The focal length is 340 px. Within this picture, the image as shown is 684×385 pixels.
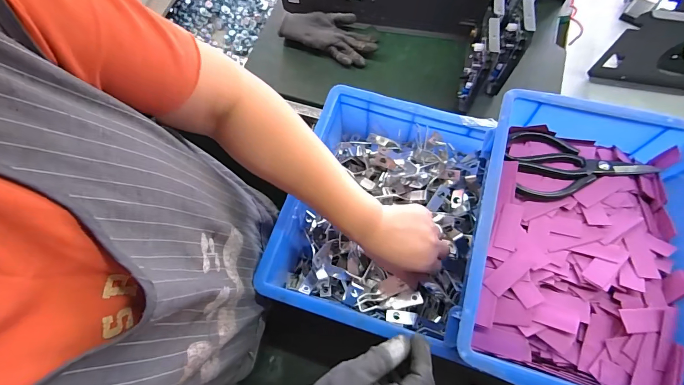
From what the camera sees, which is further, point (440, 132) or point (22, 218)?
point (440, 132)

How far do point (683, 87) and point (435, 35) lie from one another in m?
0.454

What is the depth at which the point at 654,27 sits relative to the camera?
53.3 centimetres

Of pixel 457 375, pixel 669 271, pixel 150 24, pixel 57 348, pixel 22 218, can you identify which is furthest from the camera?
pixel 457 375

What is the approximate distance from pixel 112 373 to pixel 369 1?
27.82 inches

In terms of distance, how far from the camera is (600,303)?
0.329 m

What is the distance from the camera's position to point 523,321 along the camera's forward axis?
0.329 m

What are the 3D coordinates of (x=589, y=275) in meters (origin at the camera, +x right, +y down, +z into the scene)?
(0.238, 0.080, 0.330)

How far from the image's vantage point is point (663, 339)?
308 millimetres

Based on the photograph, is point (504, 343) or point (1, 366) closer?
point (1, 366)

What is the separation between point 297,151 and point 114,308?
0.194 meters

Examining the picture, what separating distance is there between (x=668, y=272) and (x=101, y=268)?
18.68 inches

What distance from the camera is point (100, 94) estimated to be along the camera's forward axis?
20.9cm

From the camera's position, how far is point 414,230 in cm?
37.8

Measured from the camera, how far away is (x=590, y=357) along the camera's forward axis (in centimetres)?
31.4

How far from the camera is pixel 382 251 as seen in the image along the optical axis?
0.378 meters

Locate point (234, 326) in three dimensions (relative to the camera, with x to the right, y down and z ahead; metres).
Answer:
(-0.107, 0.134, 0.342)

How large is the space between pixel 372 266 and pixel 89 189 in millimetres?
335

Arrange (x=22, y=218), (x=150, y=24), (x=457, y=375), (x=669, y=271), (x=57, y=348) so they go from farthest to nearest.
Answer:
1. (x=457, y=375)
2. (x=669, y=271)
3. (x=150, y=24)
4. (x=57, y=348)
5. (x=22, y=218)

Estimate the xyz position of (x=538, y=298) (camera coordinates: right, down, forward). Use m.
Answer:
(0.190, 0.102, 0.331)

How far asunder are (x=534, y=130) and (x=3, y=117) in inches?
18.33

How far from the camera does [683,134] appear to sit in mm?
357

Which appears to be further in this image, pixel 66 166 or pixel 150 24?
pixel 150 24
